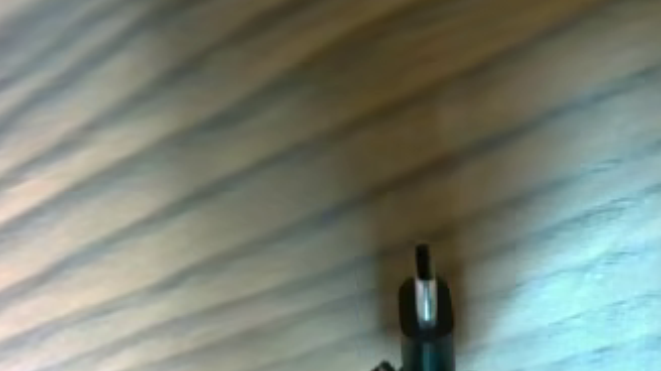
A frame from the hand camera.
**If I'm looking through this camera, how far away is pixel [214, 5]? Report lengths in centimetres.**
about 8.3 cm

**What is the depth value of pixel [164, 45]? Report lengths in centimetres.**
about 8.7 cm

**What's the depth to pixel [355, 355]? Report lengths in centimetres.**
about 10.9 cm

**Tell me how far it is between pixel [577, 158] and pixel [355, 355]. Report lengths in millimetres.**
about 50 mm

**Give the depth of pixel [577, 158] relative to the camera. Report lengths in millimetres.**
about 82 mm

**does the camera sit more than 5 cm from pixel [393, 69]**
yep

